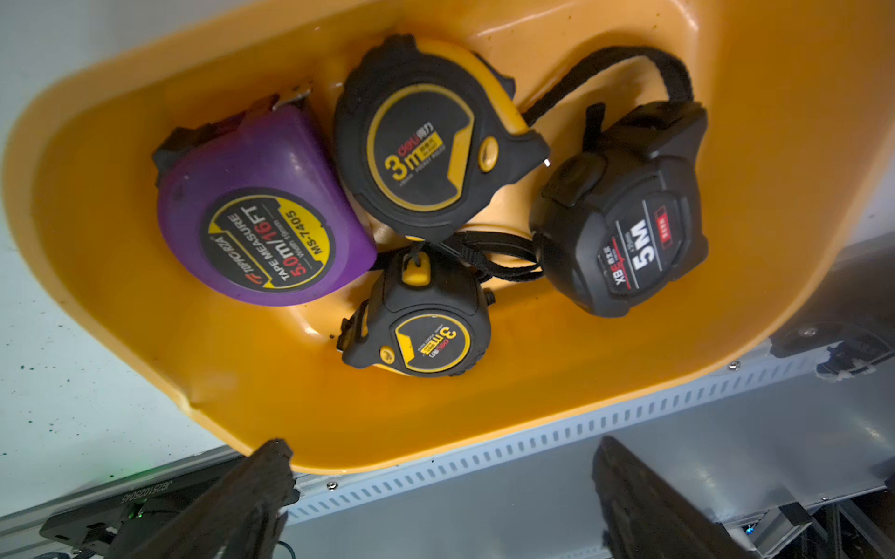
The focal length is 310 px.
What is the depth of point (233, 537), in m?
0.072
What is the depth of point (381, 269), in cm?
15.9
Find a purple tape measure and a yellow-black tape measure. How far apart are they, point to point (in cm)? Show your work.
Purple tape measure: at (259, 224), depth: about 11.0 cm
Yellow-black tape measure: at (436, 140), depth: about 10.3 cm
Gap across the image: about 6.7 cm
Depth gap = 11.0 - 10.3 = 0.7 cm
Distance = sqrt(gap across the image^2 + depth gap^2) = sqrt(6.7^2 + 0.7^2) = 6.7 cm
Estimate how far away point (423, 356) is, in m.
0.154
